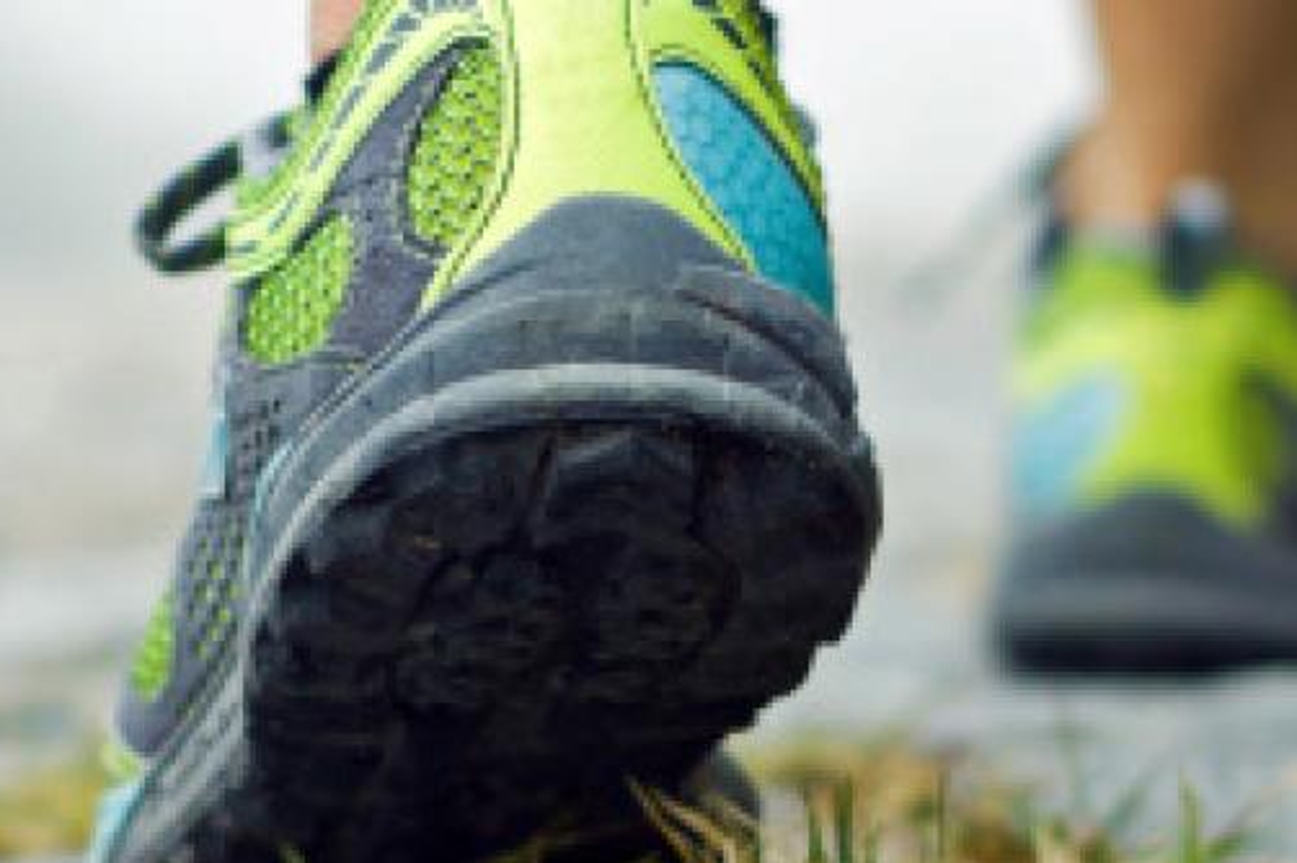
Please tell me the depth of the blue mesh panel seen at [747, 182] as seen from the camera.
roughly 51.8 centimetres
